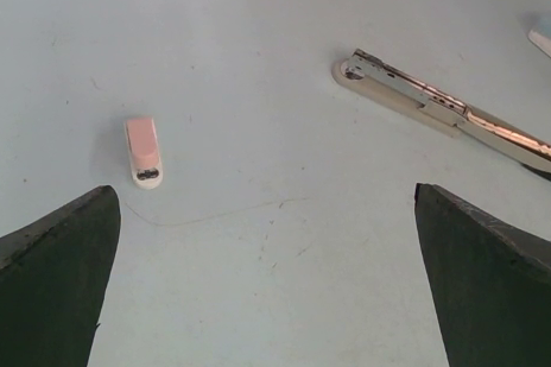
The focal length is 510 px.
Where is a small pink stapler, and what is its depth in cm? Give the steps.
Pixel: (141, 134)
Opposite edges: (139, 118), (149, 188)
Apparent size = √((149 − 139)² + (188 − 118)²) = 71 px
Real size ≈ 6.3 cm
Distance = focal length × real size ÷ apparent size = 510 × 6.3 ÷ 71 = 45.3 cm
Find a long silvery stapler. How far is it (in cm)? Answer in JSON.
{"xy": [362, 73], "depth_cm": 54.9}
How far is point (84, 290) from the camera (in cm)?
12.0
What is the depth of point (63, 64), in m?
0.529
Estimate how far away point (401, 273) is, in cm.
45.1
